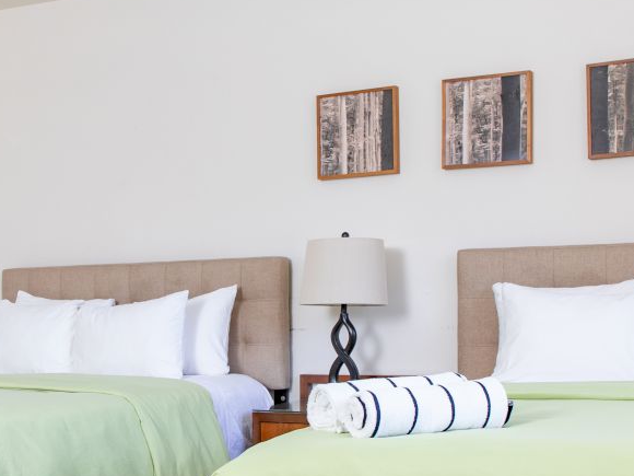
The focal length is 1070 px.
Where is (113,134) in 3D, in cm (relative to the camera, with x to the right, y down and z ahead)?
(-100, -51, 520)

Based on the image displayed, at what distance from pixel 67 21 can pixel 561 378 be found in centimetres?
313

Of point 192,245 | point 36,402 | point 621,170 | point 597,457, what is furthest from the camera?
point 192,245

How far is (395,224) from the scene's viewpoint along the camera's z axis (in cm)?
457

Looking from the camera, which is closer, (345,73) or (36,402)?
(36,402)

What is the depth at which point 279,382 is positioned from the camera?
460 centimetres

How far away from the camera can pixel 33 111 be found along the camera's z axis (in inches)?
214

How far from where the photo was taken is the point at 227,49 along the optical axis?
495 cm

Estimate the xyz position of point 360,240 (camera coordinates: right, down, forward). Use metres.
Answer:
(0.17, 0.01, 4.20)

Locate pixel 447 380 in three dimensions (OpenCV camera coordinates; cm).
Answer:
(31, 34, 253)

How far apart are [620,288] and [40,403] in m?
2.05

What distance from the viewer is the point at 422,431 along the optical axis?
7.66 feet

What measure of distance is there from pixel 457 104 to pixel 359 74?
1.58 feet

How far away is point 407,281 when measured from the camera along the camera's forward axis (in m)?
4.51

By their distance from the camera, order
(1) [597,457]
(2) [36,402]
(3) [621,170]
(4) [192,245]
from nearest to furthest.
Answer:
(1) [597,457]
(2) [36,402]
(3) [621,170]
(4) [192,245]

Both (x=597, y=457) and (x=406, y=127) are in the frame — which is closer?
(x=597, y=457)

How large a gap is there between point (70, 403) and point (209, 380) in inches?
39.7

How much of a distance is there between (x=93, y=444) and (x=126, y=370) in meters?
1.04

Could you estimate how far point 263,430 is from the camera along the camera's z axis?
4.13 m

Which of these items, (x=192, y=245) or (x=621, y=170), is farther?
(x=192, y=245)

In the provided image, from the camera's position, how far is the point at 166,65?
16.7 ft

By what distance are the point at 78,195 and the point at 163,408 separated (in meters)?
1.95

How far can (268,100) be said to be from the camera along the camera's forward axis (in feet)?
15.9
